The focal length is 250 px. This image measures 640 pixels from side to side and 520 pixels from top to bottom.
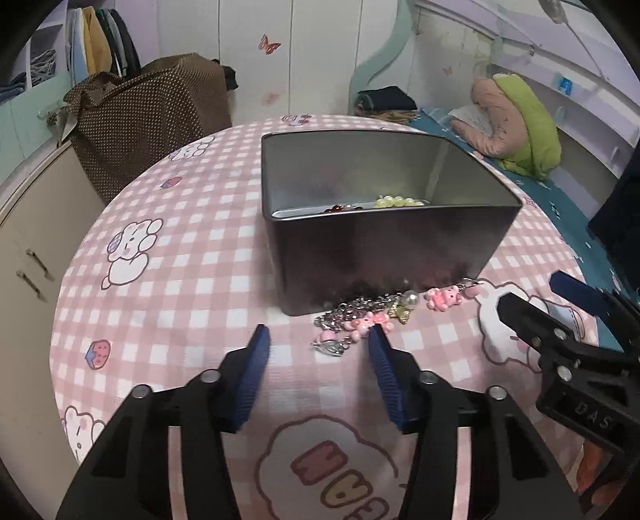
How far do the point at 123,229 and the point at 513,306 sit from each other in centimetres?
31.9

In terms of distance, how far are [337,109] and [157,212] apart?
1.530 m

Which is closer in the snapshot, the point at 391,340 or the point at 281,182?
the point at 391,340

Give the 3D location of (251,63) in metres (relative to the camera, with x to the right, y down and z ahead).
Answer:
(-0.400, -1.152, 0.992)

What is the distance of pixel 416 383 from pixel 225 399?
0.063m

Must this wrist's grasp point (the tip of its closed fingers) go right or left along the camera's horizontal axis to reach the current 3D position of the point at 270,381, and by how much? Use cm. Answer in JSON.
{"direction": "left", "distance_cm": 2.6}

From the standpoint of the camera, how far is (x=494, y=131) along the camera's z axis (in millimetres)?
951

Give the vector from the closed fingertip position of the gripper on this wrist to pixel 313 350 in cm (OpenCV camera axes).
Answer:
(-0.4, 0.8, -0.6)

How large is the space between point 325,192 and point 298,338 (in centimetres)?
11.5

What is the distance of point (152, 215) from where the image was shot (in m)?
0.196

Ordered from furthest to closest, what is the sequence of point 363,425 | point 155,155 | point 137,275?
point 155,155
point 137,275
point 363,425

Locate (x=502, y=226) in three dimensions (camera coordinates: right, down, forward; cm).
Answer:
(10.5, -2.4, 11.5)

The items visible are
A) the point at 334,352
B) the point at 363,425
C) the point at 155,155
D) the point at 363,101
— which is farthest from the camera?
the point at 363,101

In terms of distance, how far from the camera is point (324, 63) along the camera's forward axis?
3.567 feet

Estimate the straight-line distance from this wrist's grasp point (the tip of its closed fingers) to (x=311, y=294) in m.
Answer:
0.023

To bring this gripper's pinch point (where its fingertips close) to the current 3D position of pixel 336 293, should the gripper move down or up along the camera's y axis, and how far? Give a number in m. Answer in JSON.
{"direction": "up", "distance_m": 0.021}

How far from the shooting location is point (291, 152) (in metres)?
0.154

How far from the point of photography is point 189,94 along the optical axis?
51.1 cm

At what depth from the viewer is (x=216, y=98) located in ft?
2.417

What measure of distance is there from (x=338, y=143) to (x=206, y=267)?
0.125m

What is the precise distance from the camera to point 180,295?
0.463ft

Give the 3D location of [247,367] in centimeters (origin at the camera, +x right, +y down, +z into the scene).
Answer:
(-2.8, 3.7, 8.3)

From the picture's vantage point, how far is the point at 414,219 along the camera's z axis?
0.098 metres

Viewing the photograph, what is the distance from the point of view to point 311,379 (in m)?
0.114

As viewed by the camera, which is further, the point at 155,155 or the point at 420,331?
the point at 155,155

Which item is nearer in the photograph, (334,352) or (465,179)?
(334,352)

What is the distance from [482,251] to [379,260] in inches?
2.91
